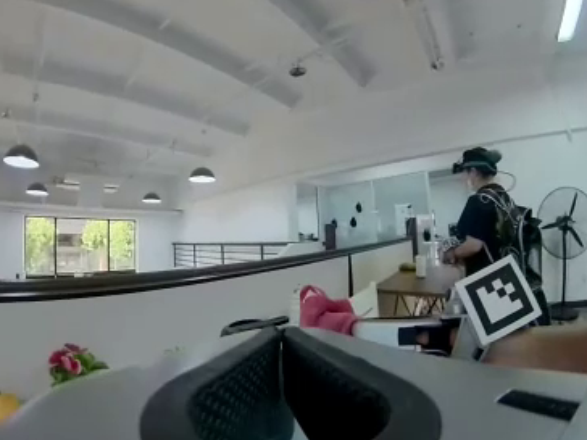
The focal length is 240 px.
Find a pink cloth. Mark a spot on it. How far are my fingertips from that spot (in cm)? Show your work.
Where the fingertips would meet: at (292, 321), depth ≈ 11.0 cm
Pink cloth: at (318, 311), depth ≈ 28.7 cm
Ahead = object depth - fingertip depth = 28.7 - 11.0 = 17.7 cm
Right of the fingertips ≈ 4.5 cm
Down from the fingertips ≈ 7.3 cm
Total distance = √(ahead² + right² + down²) = √(17.7² + 4.5² + 7.3²) = 19.7 cm
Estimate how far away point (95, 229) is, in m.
4.732
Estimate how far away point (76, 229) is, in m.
4.485
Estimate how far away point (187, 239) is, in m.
5.791
